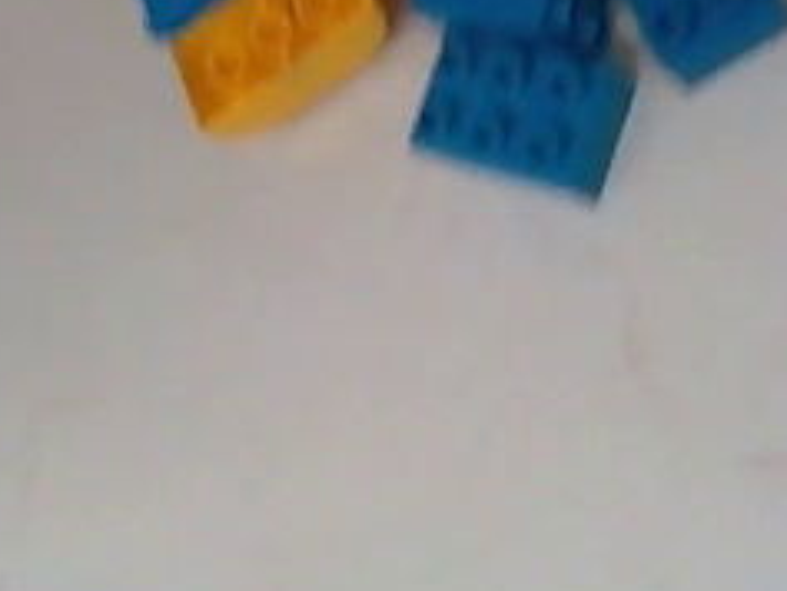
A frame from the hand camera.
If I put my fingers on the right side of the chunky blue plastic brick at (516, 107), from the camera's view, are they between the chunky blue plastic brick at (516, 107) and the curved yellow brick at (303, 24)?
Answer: no
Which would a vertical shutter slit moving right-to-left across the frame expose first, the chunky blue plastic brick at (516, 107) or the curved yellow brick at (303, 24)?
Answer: the chunky blue plastic brick
